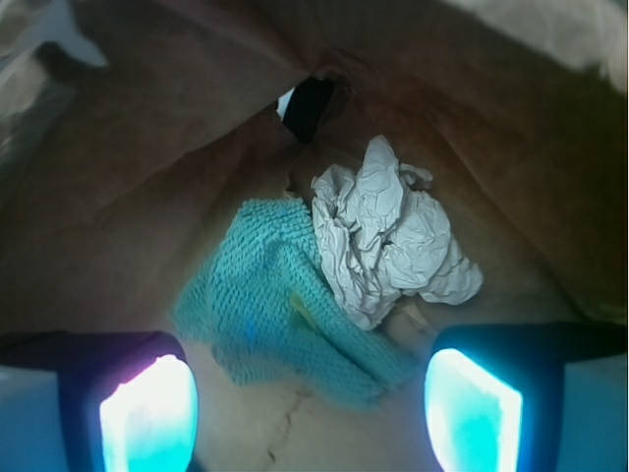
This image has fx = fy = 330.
distance the spot at pixel (x=325, y=319) and the spot at pixel (x=323, y=117)
Answer in centimeters. Round it. Leave out the unit.
9
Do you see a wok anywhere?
no
How far are the spot at pixel (x=245, y=435) and the spot at pixel (x=262, y=134) from each other? Answer in centimeters. Round it. Leave out the unit.
13
Point to the teal cloth.
(x=279, y=299)
